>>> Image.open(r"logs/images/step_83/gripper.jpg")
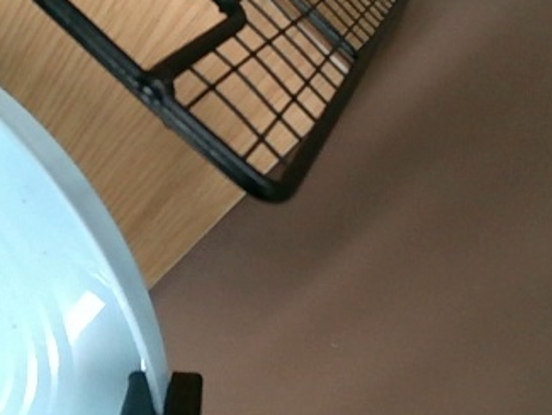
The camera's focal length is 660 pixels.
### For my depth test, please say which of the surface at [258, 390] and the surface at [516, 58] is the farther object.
The surface at [258, 390], by depth.

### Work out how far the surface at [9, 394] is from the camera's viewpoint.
About 17.4 centimeters from the camera.

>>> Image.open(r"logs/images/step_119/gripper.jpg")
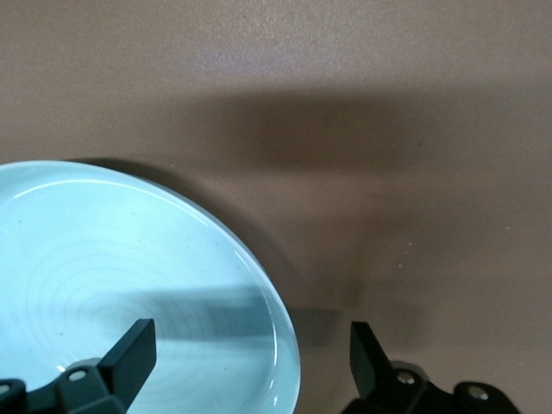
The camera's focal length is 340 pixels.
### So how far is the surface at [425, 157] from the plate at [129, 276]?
Straight line: 13.6 centimeters.

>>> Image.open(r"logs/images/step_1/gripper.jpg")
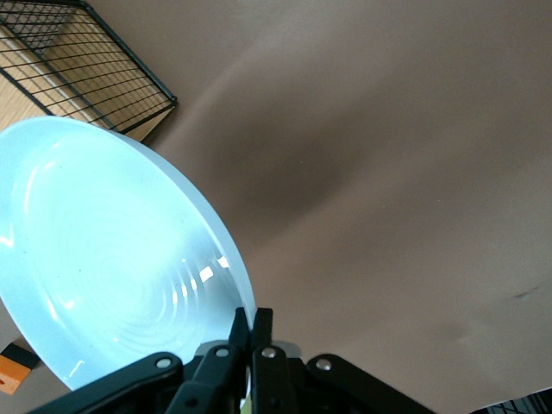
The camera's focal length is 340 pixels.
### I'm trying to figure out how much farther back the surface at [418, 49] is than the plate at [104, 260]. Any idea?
It's 20.6 centimeters farther away.

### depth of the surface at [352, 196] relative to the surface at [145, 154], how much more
35.7 centimeters, approximately.

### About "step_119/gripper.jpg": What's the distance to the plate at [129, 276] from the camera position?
Looks like 15.4 centimeters.

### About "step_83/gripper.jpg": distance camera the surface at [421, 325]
I'd estimate 41.1 centimeters.

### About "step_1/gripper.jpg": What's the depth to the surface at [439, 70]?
Somewhere near 39.1 centimeters.

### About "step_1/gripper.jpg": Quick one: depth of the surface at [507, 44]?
Around 36.9 centimeters.

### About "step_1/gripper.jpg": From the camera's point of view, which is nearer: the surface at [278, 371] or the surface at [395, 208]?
Should be the surface at [278, 371].

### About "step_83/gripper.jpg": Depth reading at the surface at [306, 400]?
46.4 centimeters.

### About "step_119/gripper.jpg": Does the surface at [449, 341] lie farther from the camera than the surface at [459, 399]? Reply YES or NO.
YES

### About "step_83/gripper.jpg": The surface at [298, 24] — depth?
I'd say 17.7 centimeters.

